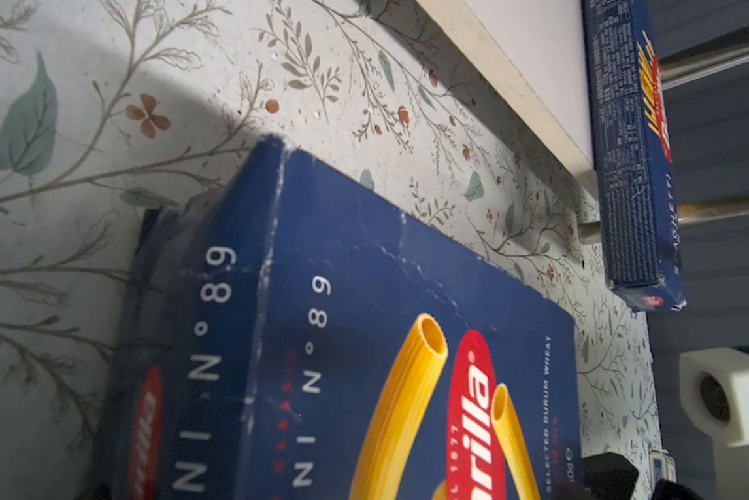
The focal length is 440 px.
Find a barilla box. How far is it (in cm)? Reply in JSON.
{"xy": [625, 78], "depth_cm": 31.8}
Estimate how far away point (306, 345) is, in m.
0.098
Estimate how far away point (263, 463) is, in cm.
8.5
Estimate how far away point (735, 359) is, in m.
0.184
